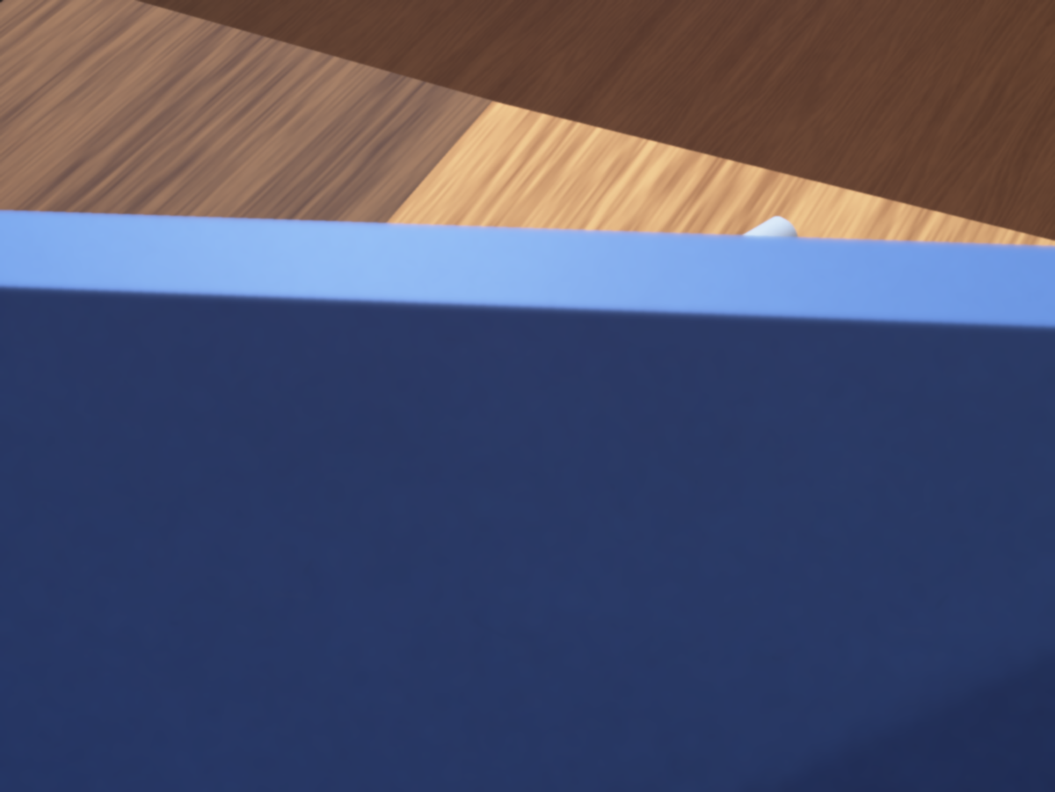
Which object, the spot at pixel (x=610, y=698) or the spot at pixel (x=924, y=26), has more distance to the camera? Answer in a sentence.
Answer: It's the spot at pixel (x=924, y=26).
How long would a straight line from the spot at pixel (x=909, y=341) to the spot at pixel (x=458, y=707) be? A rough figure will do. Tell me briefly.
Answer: Around 8 centimeters.
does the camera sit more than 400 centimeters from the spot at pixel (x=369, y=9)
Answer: Nope
